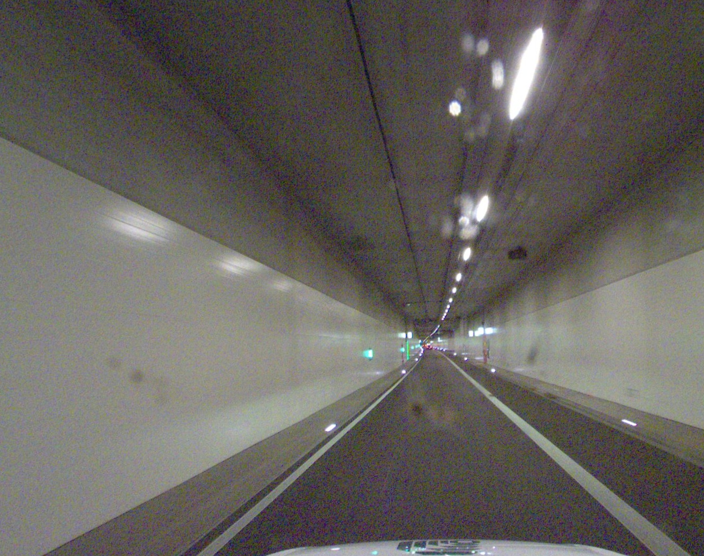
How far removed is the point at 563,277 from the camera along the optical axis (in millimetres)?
16723

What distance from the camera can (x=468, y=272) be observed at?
2286 centimetres

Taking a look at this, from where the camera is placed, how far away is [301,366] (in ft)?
37.1

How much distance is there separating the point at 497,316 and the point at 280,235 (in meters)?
27.4

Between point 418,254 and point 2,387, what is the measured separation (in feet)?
52.5

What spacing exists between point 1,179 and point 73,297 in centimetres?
99

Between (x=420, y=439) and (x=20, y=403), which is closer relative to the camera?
(x=20, y=403)

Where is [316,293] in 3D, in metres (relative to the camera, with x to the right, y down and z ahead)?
(-0.80, 0.43, 13.28)

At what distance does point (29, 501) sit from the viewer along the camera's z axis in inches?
153

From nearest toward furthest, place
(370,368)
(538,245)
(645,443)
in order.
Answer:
1. (645,443)
2. (538,245)
3. (370,368)

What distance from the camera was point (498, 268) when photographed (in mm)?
22904

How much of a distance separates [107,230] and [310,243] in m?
7.92

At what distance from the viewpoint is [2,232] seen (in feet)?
13.3

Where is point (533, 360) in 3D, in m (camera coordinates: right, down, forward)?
(8.45, 3.70, 22.25)

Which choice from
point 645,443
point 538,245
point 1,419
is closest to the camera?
point 1,419

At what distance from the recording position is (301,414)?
1105 cm

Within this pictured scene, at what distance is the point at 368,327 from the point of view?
22776 mm

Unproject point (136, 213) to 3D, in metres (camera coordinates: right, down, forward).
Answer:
(-2.12, -0.60, 5.70)

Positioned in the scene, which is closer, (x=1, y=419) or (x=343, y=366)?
(x=1, y=419)

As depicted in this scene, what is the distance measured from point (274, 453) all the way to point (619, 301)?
8.95 metres

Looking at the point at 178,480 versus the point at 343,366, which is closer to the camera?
the point at 178,480

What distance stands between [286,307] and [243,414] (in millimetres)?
3070

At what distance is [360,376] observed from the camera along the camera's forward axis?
1946cm
